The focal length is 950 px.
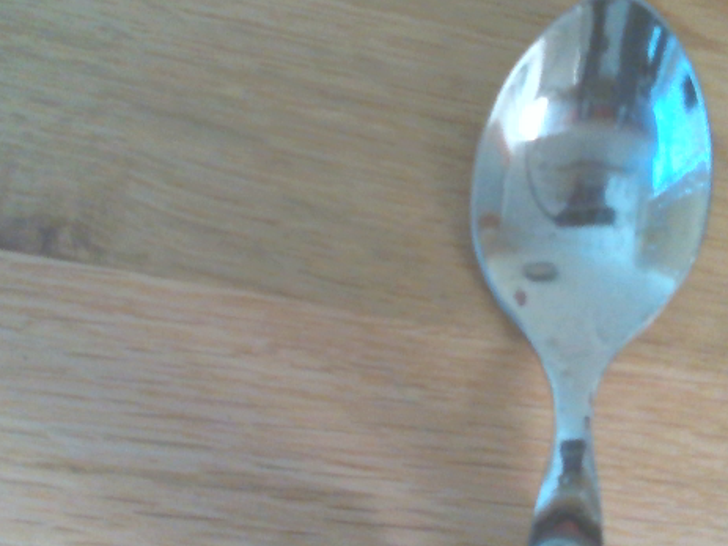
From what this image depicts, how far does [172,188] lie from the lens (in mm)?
150

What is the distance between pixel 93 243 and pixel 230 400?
0.108ft

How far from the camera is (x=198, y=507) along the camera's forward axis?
0.150 m

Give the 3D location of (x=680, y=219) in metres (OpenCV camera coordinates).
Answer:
(0.047, -0.008, 0.144)

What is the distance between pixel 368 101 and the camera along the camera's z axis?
0.152 meters

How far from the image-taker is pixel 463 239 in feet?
0.503

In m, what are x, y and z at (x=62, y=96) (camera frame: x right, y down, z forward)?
(-0.048, -0.028, 0.149)

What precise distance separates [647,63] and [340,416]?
0.233 ft

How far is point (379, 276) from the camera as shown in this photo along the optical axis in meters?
0.152

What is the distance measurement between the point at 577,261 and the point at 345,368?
0.039 metres

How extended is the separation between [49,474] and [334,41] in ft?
0.267

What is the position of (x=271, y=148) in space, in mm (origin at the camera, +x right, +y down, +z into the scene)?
(-15, -20, 151)

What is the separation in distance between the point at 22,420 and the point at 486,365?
73 millimetres

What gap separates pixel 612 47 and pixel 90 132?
8.1cm

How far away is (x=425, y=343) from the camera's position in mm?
153

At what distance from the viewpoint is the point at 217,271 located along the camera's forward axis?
0.150 m

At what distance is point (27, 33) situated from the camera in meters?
0.149

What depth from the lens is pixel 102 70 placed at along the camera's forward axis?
0.149 metres
